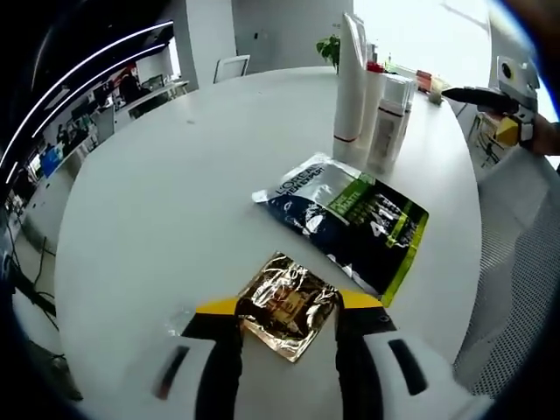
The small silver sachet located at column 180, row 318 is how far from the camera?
0.110m
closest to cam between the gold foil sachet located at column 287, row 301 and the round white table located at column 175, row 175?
the gold foil sachet
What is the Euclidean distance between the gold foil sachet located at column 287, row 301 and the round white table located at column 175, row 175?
0.227m
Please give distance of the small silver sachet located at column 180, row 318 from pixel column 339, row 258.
0.136m
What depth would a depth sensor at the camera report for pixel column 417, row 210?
0.162m
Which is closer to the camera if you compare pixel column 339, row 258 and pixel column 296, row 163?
pixel column 339, row 258
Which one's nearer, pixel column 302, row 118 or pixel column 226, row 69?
pixel column 302, row 118
